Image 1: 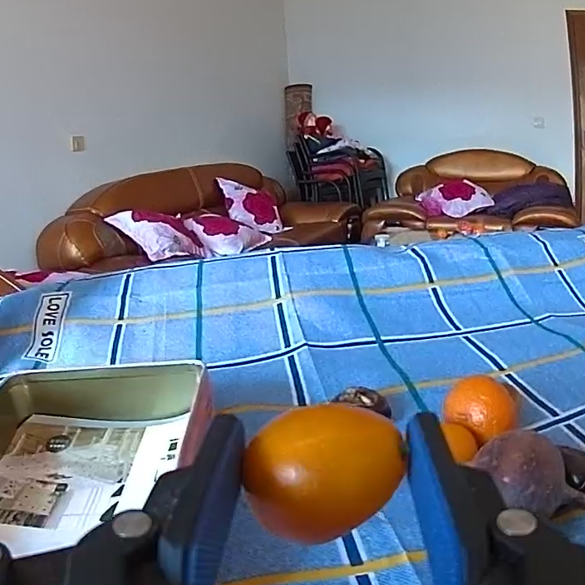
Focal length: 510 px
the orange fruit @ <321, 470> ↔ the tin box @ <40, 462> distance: 0.265 metres
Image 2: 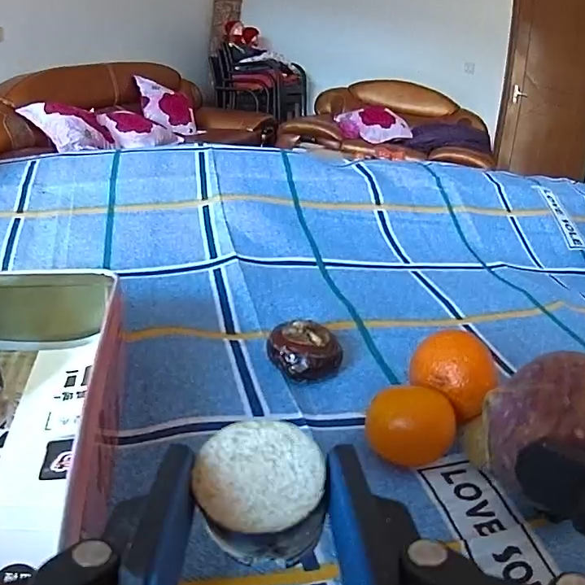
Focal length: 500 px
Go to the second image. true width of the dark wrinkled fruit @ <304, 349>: 0.039 metres
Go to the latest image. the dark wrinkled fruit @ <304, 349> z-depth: 0.250 metres
